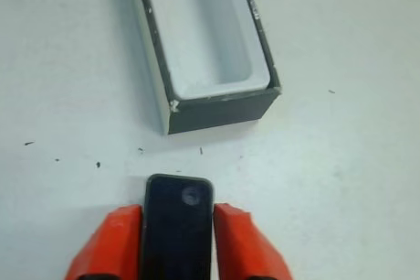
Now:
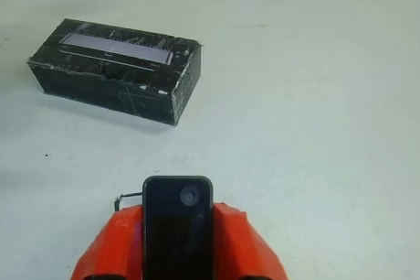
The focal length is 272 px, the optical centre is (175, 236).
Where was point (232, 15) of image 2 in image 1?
out of view
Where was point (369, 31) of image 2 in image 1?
out of view
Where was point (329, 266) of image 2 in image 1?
[338, 22]
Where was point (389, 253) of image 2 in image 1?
[385, 17]
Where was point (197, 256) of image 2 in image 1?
moved
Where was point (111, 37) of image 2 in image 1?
out of view
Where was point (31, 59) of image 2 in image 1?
out of view
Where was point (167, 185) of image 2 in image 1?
moved
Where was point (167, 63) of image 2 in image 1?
out of view
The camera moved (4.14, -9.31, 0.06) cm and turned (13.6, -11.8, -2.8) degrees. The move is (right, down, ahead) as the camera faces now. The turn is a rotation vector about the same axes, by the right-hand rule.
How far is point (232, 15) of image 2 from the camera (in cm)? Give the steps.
In image 1: out of view, so can't triangulate
Depth by eye ≈ 23.3 cm
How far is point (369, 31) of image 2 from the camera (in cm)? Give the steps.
In image 1: out of view, so can't triangulate
Depth by eye ≈ 21.6 cm
